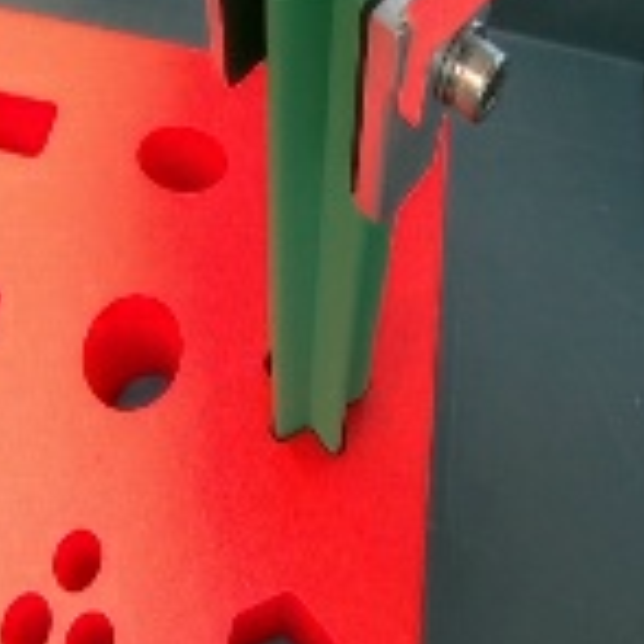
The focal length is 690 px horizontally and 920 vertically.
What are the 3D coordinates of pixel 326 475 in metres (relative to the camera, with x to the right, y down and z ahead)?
(0.001, 0.039, 0.237)

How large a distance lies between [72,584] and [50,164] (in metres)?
0.127

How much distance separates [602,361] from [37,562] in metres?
0.249

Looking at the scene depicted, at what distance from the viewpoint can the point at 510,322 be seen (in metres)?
0.327

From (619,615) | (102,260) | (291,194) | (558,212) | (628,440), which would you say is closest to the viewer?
(291,194)

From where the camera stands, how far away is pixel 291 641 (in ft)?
0.831

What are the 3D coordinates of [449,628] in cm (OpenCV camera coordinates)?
(4.8, 8.8, 27.2)

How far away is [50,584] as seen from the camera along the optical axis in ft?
0.699

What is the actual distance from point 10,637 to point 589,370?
0.251 meters

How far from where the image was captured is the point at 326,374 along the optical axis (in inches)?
8.22

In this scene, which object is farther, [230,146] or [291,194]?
[230,146]

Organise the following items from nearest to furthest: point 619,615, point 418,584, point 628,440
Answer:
point 418,584 → point 619,615 → point 628,440

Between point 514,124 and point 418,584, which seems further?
point 514,124

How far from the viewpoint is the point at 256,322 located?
25.6cm

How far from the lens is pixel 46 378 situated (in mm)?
238

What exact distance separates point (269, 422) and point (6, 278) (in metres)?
0.108

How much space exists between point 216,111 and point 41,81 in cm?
7.8

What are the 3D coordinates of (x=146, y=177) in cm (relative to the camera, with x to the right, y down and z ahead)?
(-7.2, -4.5, 27.6)

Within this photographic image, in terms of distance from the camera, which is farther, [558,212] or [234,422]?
[558,212]

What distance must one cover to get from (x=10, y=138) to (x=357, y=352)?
0.191m

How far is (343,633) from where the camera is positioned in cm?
21.9

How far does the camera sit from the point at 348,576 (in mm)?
226

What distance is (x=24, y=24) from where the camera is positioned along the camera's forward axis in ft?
0.982
